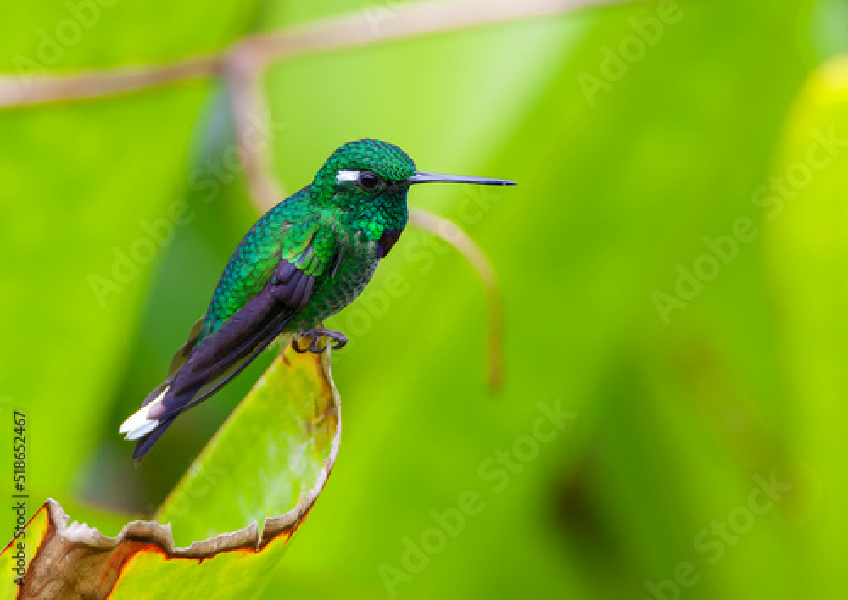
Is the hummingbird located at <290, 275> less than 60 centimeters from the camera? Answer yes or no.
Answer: yes
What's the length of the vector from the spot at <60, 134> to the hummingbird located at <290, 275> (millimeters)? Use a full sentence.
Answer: From the spot at <60, 134> to the hummingbird located at <290, 275> it is 135 millimeters.
